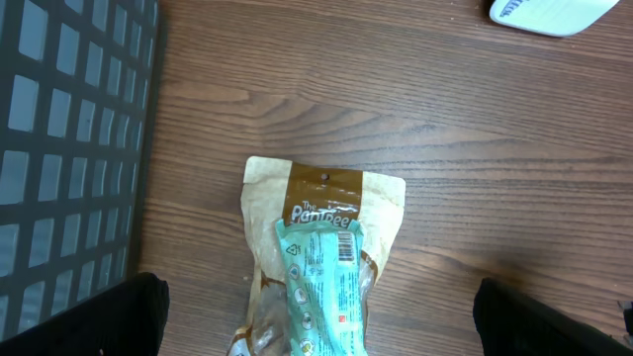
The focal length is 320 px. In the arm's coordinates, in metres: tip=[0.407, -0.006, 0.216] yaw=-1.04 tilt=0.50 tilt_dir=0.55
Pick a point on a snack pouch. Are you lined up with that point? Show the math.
Snack pouch: pixel (343, 201)
Where the gripper would land: (317, 226)
Offset right in the image ≈ 0.023 m
Offset up in the image ≈ 0.021 m
Image right, in the arm's axes = (cos(yaw), sin(yaw)) = (cos(-1.04), sin(-1.04)) = (0.506, -0.862)
Image up, in the arm's axes = (-sin(yaw), cos(yaw)) = (0.862, 0.506)
Move = offset right × image right + offset up × image up = 0.023 × (0.506, -0.862) + 0.021 × (0.862, 0.506) = (0.030, -0.009) m
New position = tip + move = (0.407, -0.006) + (0.030, -0.009) = (0.437, -0.015) m
Length of the move = √(0.030² + (-0.009)²) = 0.031 m
Lined up (within 0.02 m)? 0.031 ≥ 0.02, so no
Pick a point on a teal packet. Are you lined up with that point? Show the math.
Teal packet: pixel (319, 245)
Where the gripper would land: (317, 226)
Offset right in the image ≈ 0.002 m
Offset up in the image ≈ -0.015 m
Image right, in the arm's axes = (cos(yaw), sin(yaw)) = (cos(-1.04), sin(-1.04)) = (0.506, -0.862)
Image up, in the arm's axes = (-sin(yaw), cos(yaw)) = (0.862, 0.506)
Move = offset right × image right + offset up × image up = 0.002 × (0.506, -0.862) + (-0.015) × (0.862, 0.506) = (-0.012, -0.009) m
New position = tip + move = (0.407, -0.006) + (-0.012, -0.009) = (0.395, -0.015) m
Length of the move = √((-0.012)² + (-0.009)²) = 0.015 m
Lined up (within 0.02 m)? 0.015 < 0.02, so yes
